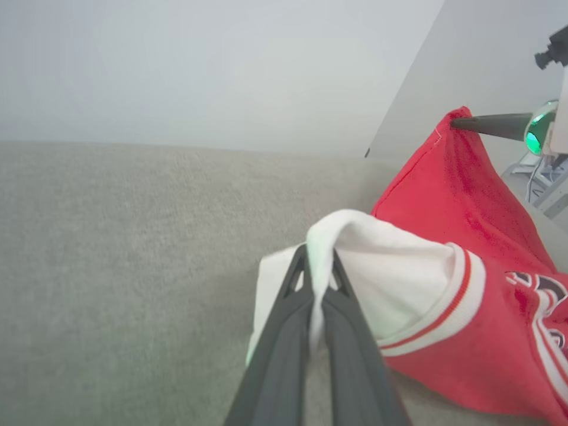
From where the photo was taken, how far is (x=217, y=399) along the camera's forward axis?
14.8cm

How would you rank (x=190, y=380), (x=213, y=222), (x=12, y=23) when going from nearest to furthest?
(x=190, y=380) < (x=213, y=222) < (x=12, y=23)

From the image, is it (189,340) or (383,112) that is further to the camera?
(383,112)

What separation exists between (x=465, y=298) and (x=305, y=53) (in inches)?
20.20

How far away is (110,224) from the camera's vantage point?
0.704 feet

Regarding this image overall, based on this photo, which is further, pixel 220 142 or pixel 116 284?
pixel 220 142

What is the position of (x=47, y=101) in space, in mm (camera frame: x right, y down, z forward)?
(-312, -148, 416)

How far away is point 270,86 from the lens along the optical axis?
1.726ft

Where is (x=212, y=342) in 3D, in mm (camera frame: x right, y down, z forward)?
(-41, 74, 168)

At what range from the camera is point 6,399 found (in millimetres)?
129

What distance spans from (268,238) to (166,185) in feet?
0.33

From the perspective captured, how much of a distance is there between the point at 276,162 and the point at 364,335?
300 millimetres

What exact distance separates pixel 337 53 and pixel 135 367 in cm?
56.4

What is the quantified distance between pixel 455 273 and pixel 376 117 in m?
0.64

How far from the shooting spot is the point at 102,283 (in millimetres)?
180

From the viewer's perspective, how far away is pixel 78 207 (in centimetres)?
22.0

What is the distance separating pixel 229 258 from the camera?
21.5 cm

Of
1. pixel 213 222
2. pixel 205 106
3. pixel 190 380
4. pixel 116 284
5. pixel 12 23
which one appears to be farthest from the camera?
pixel 205 106

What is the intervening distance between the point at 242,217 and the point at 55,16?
1.148 feet

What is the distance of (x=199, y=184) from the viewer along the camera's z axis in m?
0.28

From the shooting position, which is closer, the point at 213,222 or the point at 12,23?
the point at 213,222

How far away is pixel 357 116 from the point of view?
25.60 inches

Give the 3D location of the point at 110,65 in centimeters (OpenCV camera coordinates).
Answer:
(-23.1, -19.8, 41.9)
